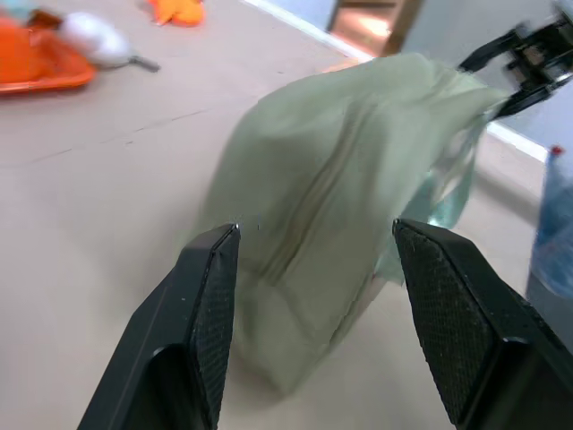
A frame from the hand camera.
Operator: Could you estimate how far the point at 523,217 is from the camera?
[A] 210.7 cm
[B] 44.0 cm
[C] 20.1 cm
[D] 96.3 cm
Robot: B
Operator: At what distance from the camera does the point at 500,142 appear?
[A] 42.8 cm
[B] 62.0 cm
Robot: B
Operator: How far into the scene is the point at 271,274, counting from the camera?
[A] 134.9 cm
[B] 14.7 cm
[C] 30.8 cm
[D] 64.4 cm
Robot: B
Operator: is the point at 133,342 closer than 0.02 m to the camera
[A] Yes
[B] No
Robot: B
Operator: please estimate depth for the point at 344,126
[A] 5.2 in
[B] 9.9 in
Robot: A
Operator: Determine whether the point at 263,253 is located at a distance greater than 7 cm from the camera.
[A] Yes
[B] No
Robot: A
